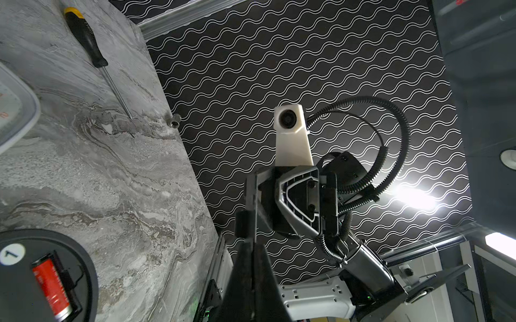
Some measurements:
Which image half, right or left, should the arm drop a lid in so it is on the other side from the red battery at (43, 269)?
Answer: Right.
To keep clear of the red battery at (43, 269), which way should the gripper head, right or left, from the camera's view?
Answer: Right.
